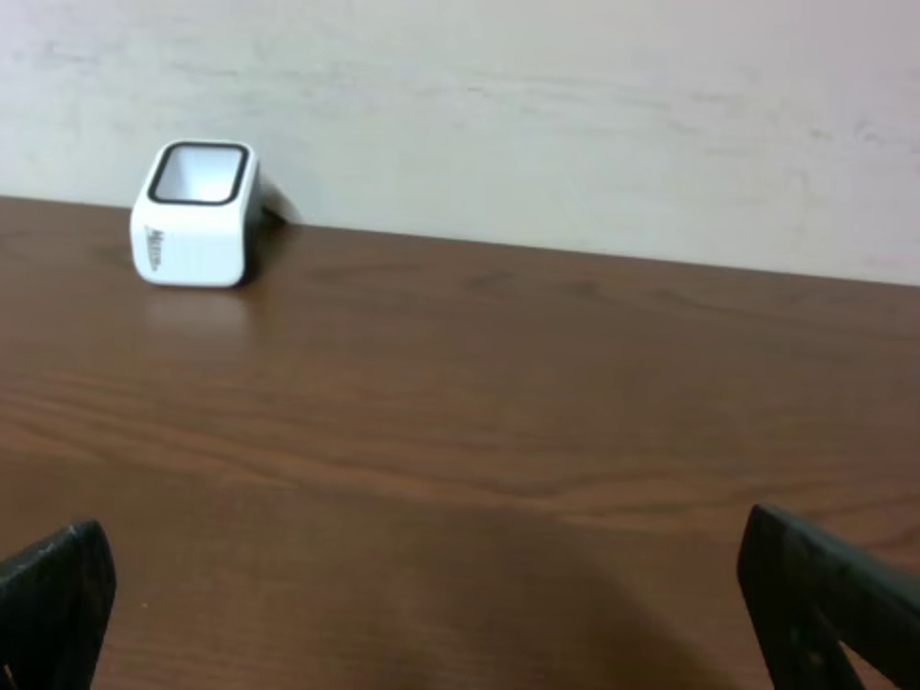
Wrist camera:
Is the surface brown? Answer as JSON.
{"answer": true}

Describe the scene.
A small white device with a dark-rimmed square face sits on a brown wood-grain surface, close to a pale, streaked wall. Two dark gripper fingers reach in from the lower left and lower right corners. The rest of the surface is empty.

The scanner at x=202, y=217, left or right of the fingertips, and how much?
It comes to 16.7 cm left.

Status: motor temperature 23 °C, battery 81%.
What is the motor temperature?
The motor temperature is 23 °C.

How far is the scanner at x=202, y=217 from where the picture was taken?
The depth is 47.6 cm.

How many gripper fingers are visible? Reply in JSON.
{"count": 2}

